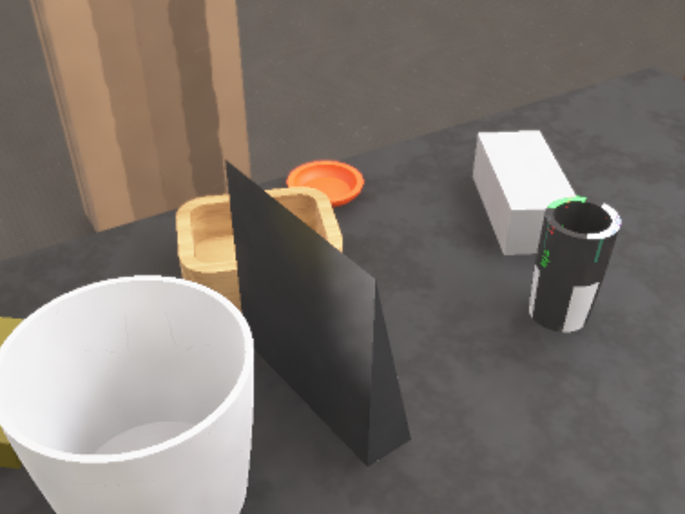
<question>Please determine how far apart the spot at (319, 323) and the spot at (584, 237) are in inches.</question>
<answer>5.8 in</answer>
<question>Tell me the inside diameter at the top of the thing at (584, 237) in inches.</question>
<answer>1.2 in</answer>
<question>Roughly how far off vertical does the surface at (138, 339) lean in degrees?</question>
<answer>6°</answer>
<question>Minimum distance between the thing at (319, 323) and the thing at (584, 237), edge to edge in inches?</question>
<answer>4.4 in</answer>
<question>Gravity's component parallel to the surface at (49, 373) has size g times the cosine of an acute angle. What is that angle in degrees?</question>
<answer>5°</answer>
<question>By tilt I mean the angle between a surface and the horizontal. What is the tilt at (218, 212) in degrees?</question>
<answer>88°</answer>
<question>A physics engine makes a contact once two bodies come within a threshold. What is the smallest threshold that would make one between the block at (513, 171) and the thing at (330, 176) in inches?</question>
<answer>3.2 in</answer>
